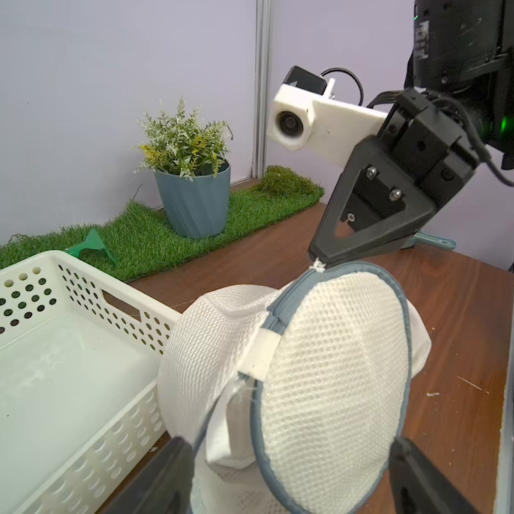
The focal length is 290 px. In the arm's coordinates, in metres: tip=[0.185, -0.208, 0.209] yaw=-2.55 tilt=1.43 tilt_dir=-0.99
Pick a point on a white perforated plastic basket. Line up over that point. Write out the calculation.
White perforated plastic basket: pixel (19, 416)
Spot straight below the gripper: (279, 500)
Offset right in the image: about -0.251 m
Offset up in the image: about 0.109 m
Image right, in the arm's axes = (cos(yaw), sin(yaw)) = (cos(-2.55), sin(-2.55)) = (-0.830, -0.558)
Image up, in the arm's axes = (-sin(yaw), cos(yaw)) = (0.558, -0.830)
Move = offset right * image right + offset up * image up = -0.251 * (-0.830, -0.558) + 0.109 * (0.558, -0.830) = (0.269, 0.050) m
Target = tip + move = (0.185, -0.208) + (0.269, 0.050) = (0.454, -0.158) m
Length of the move = sqrt(0.269^2 + 0.050^2) = 0.274 m
Lined up before the move (within 0.02 m)? 0.274 >= 0.02, so no
